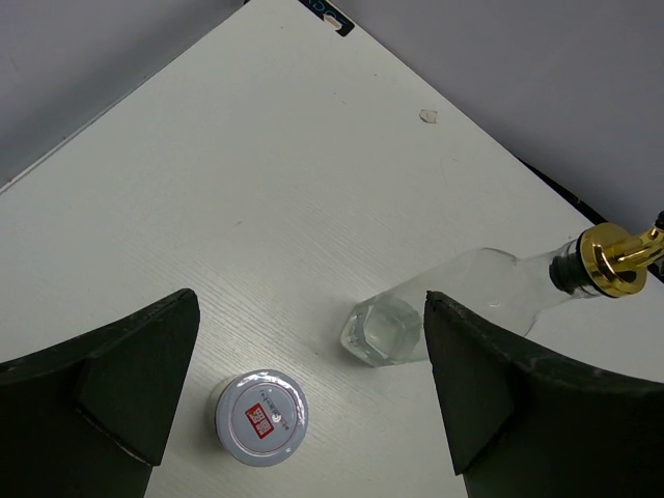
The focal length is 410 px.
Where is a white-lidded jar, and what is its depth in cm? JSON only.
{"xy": [261, 417], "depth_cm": 26.7}
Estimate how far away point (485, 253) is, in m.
0.26
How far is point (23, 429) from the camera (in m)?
0.06
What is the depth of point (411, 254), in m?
0.47
